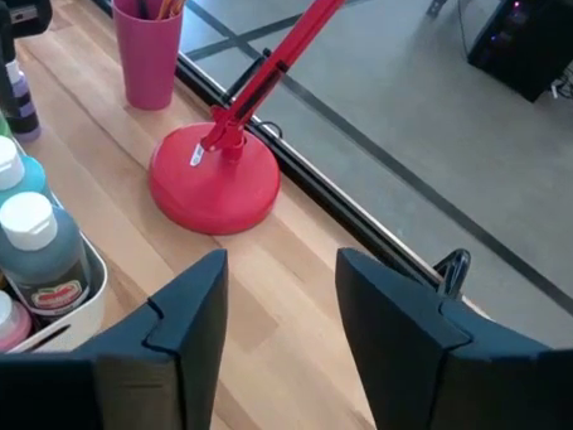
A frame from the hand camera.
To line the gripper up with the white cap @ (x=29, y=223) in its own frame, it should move 5.3 inches left and 1.4 inches down.
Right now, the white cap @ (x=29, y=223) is 7.0 inches from the gripper tips.
